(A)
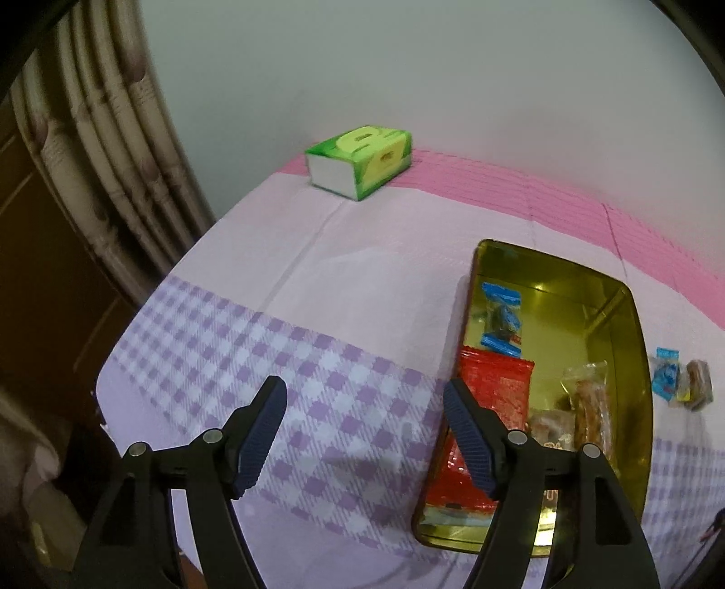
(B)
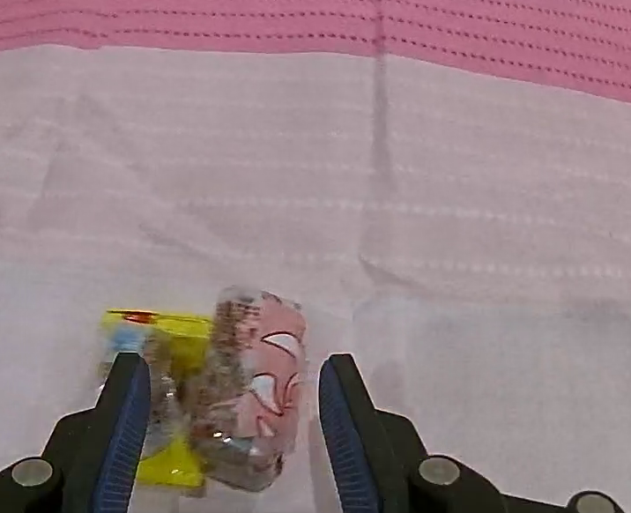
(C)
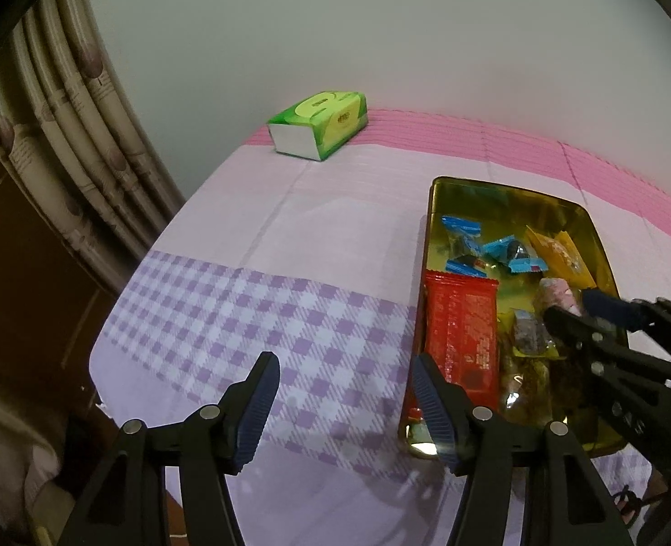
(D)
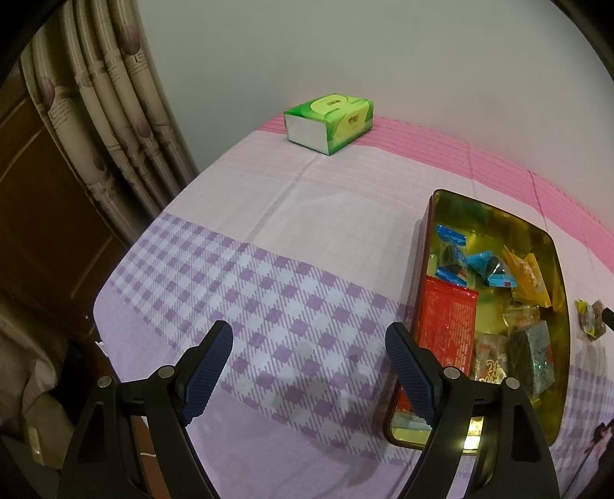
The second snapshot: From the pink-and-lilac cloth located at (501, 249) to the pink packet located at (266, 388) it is four inches.
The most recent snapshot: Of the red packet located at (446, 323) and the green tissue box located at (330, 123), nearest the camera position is the red packet.
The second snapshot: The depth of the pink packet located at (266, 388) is five inches.
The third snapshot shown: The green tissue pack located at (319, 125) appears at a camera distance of thirteen inches.
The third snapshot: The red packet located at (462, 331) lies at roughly seven inches from the camera.
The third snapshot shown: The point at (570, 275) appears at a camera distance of seven inches.
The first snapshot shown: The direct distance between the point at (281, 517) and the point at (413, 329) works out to seven inches.
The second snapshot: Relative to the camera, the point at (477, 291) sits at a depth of seven inches.
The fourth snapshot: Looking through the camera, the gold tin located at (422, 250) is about seven inches away.
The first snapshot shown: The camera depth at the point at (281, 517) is six inches.
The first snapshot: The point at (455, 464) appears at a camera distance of five inches.
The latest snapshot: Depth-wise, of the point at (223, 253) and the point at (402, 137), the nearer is the point at (223, 253).
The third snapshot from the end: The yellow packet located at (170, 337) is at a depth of six inches.
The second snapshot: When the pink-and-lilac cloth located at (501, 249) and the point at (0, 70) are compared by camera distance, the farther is the point at (0, 70).
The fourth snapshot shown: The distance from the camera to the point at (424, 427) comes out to five inches.
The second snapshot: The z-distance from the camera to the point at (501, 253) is eight inches.
